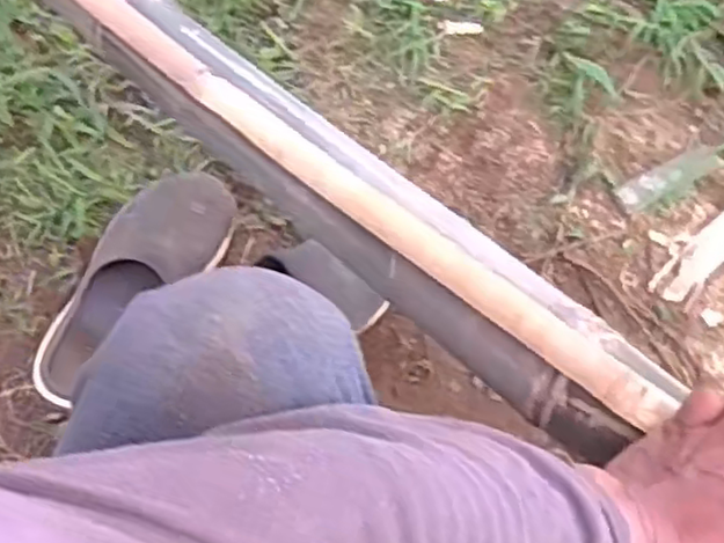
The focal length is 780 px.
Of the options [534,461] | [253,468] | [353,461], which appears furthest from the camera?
[534,461]

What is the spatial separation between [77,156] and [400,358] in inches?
17.82

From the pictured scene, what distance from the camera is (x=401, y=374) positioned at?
79.3 cm

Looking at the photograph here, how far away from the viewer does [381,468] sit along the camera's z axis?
25.8 centimetres

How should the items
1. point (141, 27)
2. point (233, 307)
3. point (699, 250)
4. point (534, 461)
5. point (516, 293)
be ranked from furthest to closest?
1. point (699, 250)
2. point (141, 27)
3. point (516, 293)
4. point (534, 461)
5. point (233, 307)

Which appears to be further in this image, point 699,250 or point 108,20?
point 699,250

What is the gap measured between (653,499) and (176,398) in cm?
26.6

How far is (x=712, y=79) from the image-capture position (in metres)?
0.980

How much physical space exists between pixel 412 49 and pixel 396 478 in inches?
31.32

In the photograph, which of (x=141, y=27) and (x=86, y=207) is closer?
(x=141, y=27)

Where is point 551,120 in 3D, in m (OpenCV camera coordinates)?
(0.223, -0.176, 0.937)

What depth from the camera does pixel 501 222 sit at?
872 mm

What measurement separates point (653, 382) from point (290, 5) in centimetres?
74.8

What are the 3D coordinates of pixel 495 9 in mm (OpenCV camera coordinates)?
(169, -333, 1020)

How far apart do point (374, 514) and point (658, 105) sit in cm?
84.4

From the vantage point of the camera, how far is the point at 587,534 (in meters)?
0.357

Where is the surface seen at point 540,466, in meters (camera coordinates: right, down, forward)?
(0.082, 0.090, 0.358)

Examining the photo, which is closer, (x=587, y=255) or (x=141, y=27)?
(x=141, y=27)

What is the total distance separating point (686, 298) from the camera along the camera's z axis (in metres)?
0.839

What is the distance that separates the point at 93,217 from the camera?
0.861 m

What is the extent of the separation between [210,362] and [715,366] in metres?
0.647

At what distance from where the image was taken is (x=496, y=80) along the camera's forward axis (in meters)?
0.970

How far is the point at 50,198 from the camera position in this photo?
0.881 metres
